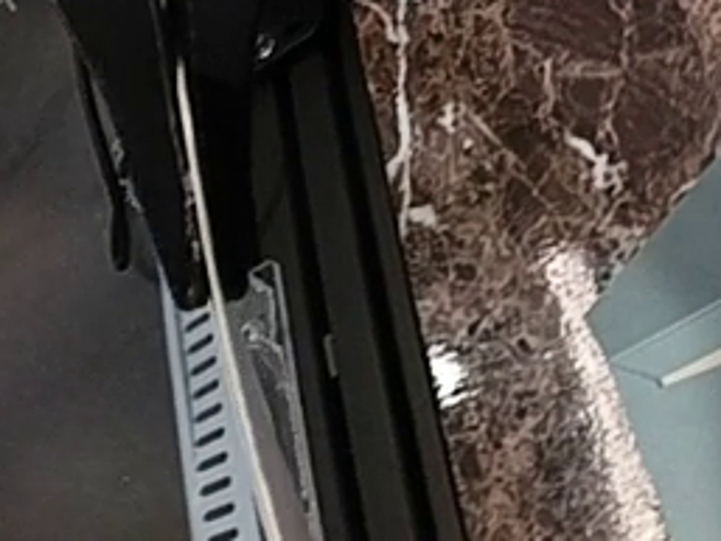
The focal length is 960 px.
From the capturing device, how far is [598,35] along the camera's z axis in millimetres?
343

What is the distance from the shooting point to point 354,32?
0.424 m

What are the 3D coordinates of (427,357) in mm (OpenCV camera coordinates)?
(24, 31, 347)

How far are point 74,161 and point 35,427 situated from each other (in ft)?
0.494

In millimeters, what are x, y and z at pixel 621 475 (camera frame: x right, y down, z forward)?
(81, 65, 290)

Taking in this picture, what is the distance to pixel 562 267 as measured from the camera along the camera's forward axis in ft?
1.064

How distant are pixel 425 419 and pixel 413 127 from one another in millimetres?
119

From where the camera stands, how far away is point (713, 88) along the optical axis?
30.8 cm

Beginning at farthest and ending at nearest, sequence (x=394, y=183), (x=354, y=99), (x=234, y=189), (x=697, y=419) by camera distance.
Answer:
(x=354, y=99), (x=394, y=183), (x=697, y=419), (x=234, y=189)

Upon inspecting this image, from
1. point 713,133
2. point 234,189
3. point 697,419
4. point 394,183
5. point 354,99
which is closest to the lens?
point 234,189

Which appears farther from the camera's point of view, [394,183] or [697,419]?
[394,183]

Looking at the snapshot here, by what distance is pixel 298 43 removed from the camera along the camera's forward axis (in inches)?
16.96

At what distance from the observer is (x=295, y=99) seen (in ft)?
1.419

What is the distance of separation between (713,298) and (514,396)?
7.6 cm

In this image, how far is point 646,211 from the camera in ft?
1.026

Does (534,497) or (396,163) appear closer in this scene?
(534,497)

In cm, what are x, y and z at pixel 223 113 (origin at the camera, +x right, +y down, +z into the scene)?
(-1.7, -2.0, 11.9)

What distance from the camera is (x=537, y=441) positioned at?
31.1 centimetres

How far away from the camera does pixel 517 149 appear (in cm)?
35.0

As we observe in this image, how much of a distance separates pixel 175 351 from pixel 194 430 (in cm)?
4.1

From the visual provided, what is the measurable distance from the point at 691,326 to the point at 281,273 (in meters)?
0.181

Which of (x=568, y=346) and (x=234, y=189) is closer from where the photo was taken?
(x=234, y=189)

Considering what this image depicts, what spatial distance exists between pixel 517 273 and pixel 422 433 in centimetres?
6.6
